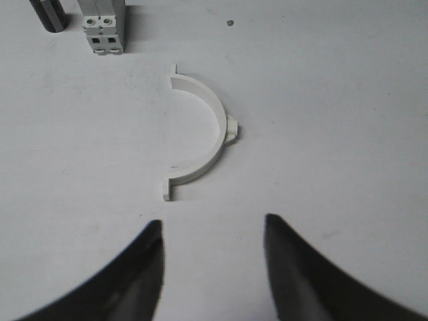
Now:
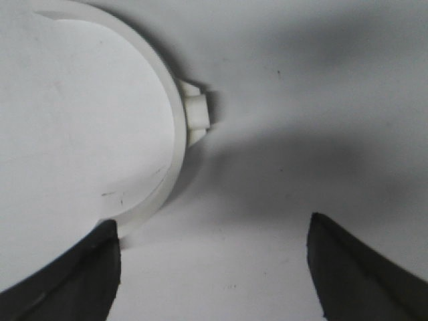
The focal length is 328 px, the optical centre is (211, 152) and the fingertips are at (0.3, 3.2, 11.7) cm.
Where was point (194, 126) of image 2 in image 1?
[230, 131]
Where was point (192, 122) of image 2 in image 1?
[229, 129]
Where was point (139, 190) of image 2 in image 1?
[192, 166]
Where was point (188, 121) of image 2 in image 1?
[227, 128]
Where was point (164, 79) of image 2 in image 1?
[219, 113]
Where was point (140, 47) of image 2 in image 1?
[211, 101]
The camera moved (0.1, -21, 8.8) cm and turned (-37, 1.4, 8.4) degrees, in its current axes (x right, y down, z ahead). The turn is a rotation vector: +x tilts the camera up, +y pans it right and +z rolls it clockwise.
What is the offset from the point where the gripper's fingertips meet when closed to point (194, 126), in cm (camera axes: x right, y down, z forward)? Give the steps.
Match in image 1: (230, 131)
Lens distortion: small
Corrected for the turn = (230, 131) rotated by (37, -1.4, -8.4) degrees = (203, -132)
Disparity in y = -132 − 126 = -258 px
Pixels from centre = -132 − 152 = -284 px
Depth = (focal length × move down − pixels from centre × move ahead) / disparity = (328 × (-21) − (-284) × 8.8) / (-258) = (-6888 − (-2499.2)) / (-258) = -4388.8 / (-258) = 17.0 cm
Right of the camera = (x − centre x) × depth / focal length = (194 − 211) × 17.0 / 328 = -0.9 cm
Down from the camera = (y − centre y) × depth / focal length = (126 − 152) × 17.0 / 328 = -1.3 cm
Offset = (right, down, depth) − fingertips = (-0.9, -1.3, 17.0) − (0.3, 3.2, 11.7) = (-1.2, -4.5, 5.3) cm
Between the fingers? no
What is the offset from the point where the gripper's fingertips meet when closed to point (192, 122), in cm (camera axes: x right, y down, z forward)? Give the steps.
Match in image 1: (229, 129)
Lens distortion: small
Corrected for the turn = (229, 129) rotated by (37, -1.4, -8.4) degrees = (201, -135)
Disparity in y = -135 − 122 = -257 px
Pixels from centre = -135 − 152 = -287 px
Depth = (focal length × move down − pixels from centre × move ahead) / disparity = (328 × (-21) − (-287) × 8.8) / (-257) = (-6888 − (-2525.6)) / (-257) = -4362.4 / (-257) = 17.0 cm
Right of the camera = (x − centre x) × depth / focal length = (192 − 211) × 17.0 / 328 = -1.0 cm
Down from the camera = (y − centre y) × depth / focal length = (122 − 152) × 17.0 / 328 = -1.6 cm
Offset = (right, down, depth) − fingertips = (-1.0, -1.6, 17.0) − (0.3, 3.2, 11.7) = (-1.3, -4.8, 5.3) cm
Between the fingers? no
